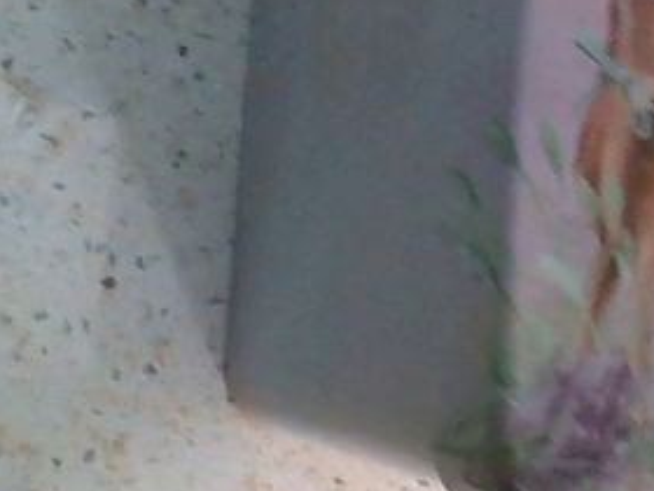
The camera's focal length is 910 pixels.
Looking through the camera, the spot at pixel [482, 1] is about 4 in away.
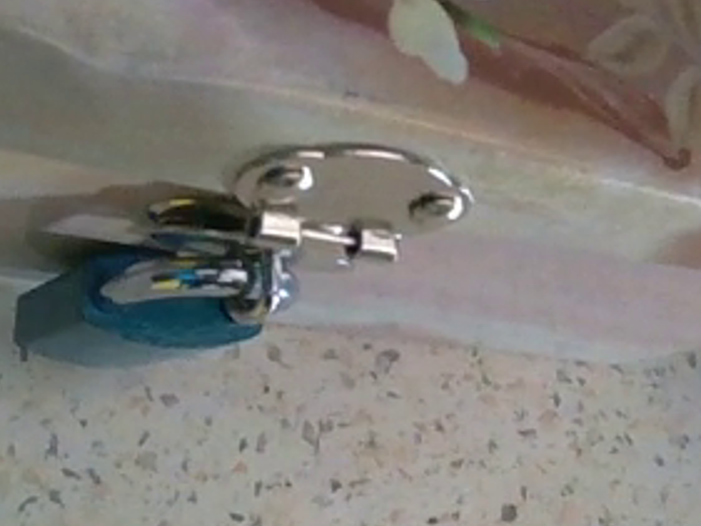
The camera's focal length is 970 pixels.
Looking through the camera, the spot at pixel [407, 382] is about 7 in away.
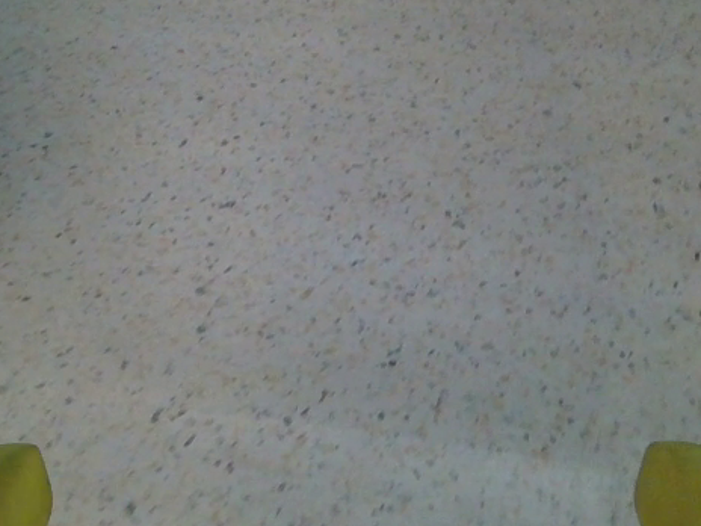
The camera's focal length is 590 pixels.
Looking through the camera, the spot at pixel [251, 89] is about 12 in away.
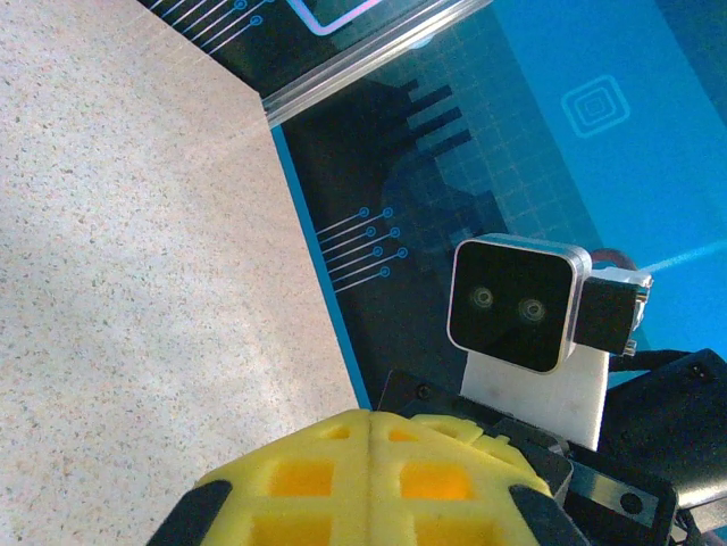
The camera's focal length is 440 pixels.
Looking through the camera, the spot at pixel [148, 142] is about 18 in away.
